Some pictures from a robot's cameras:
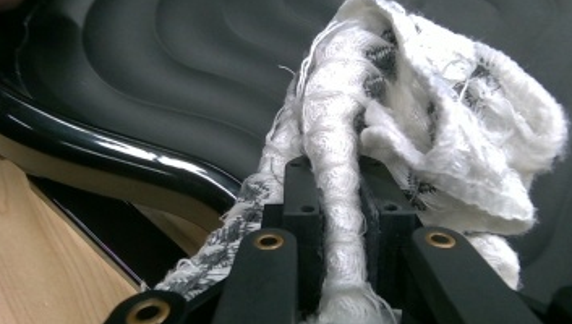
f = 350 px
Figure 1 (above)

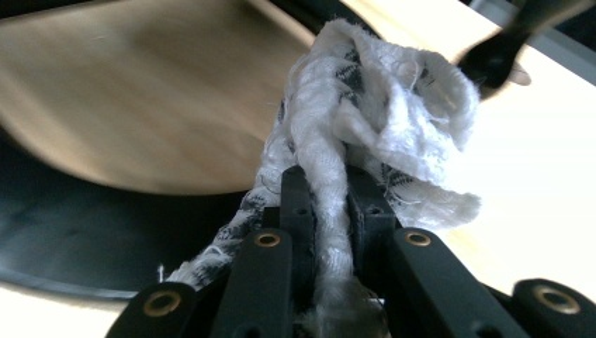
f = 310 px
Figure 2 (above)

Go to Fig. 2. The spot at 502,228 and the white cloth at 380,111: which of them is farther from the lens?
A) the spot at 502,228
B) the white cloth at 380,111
A)
